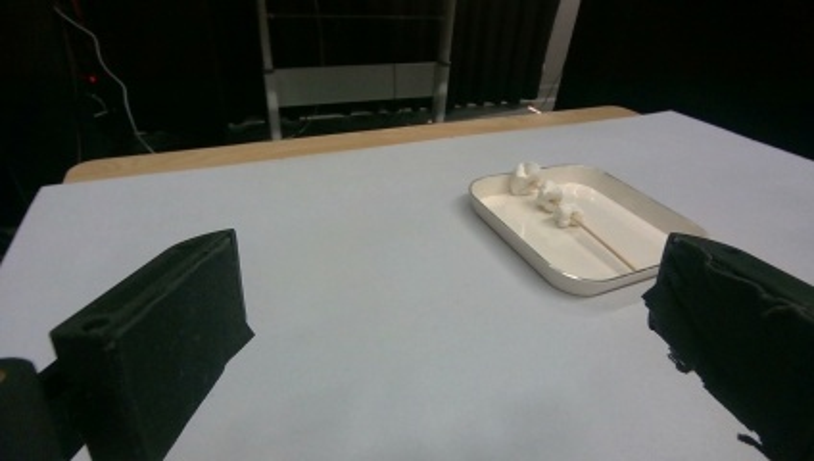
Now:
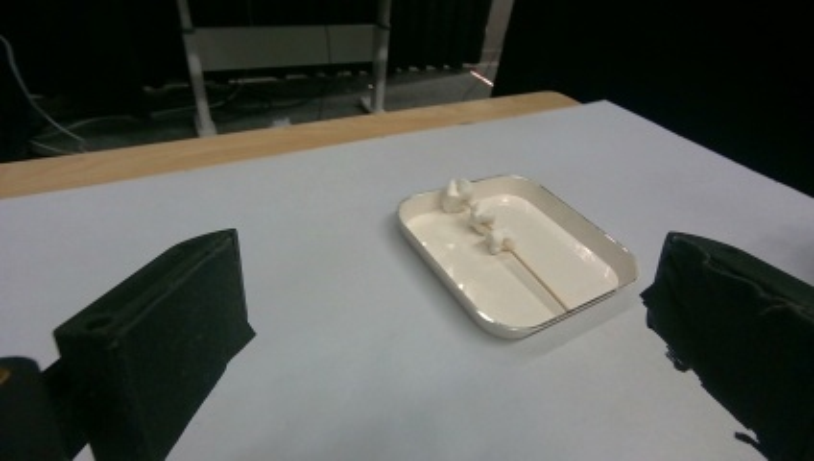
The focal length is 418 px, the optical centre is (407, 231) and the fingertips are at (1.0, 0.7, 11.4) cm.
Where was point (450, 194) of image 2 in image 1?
[518, 176]
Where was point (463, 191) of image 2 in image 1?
[531, 172]
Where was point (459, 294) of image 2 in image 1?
[531, 255]
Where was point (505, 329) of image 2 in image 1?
[578, 282]
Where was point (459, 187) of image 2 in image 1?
[527, 169]
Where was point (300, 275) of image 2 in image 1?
[379, 239]
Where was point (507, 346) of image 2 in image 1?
[579, 301]
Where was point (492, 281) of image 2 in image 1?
[561, 249]
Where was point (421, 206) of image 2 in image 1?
[491, 188]
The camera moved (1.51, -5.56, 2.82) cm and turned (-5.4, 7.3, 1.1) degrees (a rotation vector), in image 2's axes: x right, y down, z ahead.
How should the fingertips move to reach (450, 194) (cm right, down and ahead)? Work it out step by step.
Match in image 1: (518, 176)
Lens distortion: small
With the camera's turn undone = (518, 176) rotated by (5.4, -7.3, -1.1) degrees = (462, 136)
Parallax in y = 136 − 194 = -58 px
Pixels from centre = 136 − 231 = -95 px
Depth = (focal length × move down − pixels from centre × move ahead) / parallax = (418 × (-5.56) − (-95) × 2.82) / (-58) = (-2324.08 − (-267.9)) / (-58) = -2056.18 / (-58) = 35.5 cm
Right of the camera = (x − centre x) × depth / focal length = (450 − 407) × 35.5 / 418 = 3.7 cm
Down from the camera = (y − centre y) × depth / focal length = (194 − 231) × 35.5 / 418 = -3.1 cm
From the fingertips = (right, down, depth) − fingertips = (3.7, -3.1, 35.5) − (1.0, 0.7, 11.4) = (2.7, -3.8, 24.1) cm
If I closed now, would that point be between the fingertips? no
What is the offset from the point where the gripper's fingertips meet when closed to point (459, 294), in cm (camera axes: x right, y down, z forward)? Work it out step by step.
Match in image 1: (531, 255)
Lens distortion: small
With the camera's turn undone = (531, 255) rotated by (5.4, -7.3, -1.1) degrees = (475, 214)
Parallax in y = 214 − 294 = -80 px
Pixels from centre = 214 − 231 = -17 px
Depth = (focal length × move down − pixels from centre × move ahead) / parallax = (418 × (-5.56) − (-17) × 2.82) / (-80) = (-2324.08 − (-47.94)) / (-80) = -2276.14 / (-80) = 28.5 cm
Right of the camera = (x − centre x) × depth / focal length = (459 − 407) × 28.5 / 418 = 3.5 cm
Down from the camera = (y − centre y) × depth / focal length = (294 − 231) × 28.5 / 418 = 4.3 cm
From the fingertips = (right, down, depth) − fingertips = (3.5, 4.3, 28.5) − (1.0, 0.7, 11.4) = (2.5, 3.6, 17.1) cm
If I closed now, would that point be between the fingertips? no
